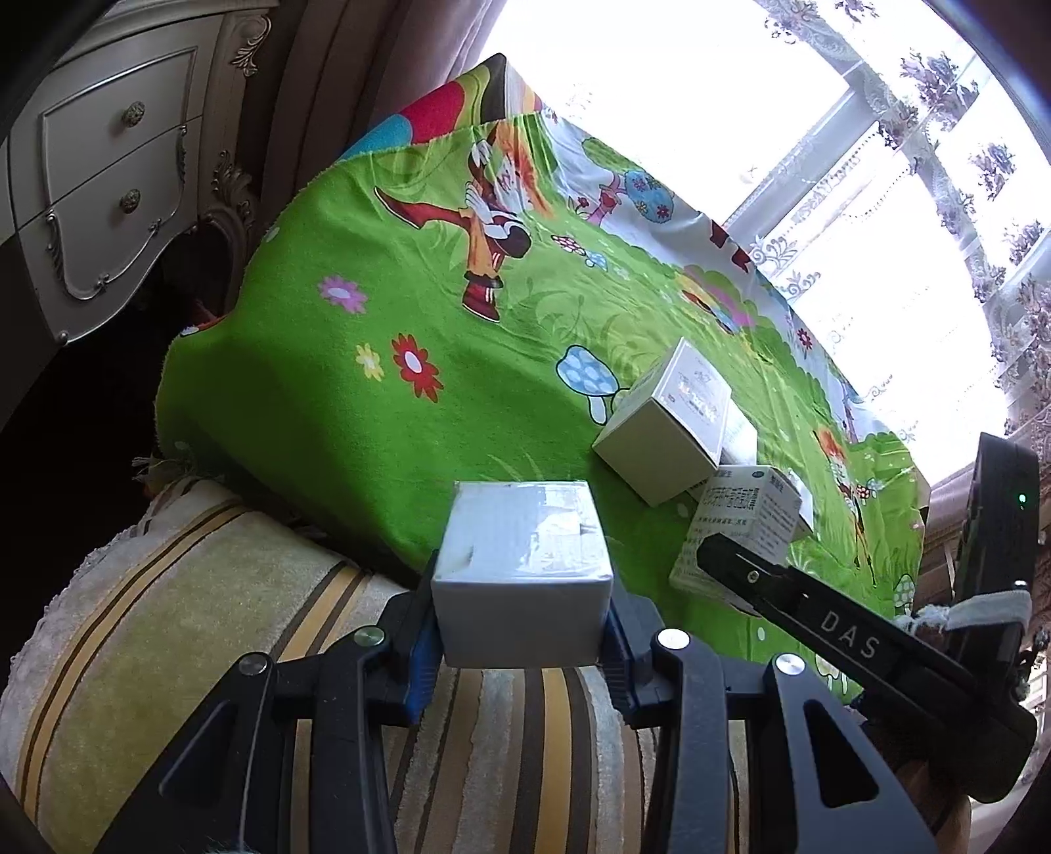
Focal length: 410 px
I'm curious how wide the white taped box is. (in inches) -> Maybe 1.5 in.
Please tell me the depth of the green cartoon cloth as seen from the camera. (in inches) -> It's roughly 7.0 in from the lens.
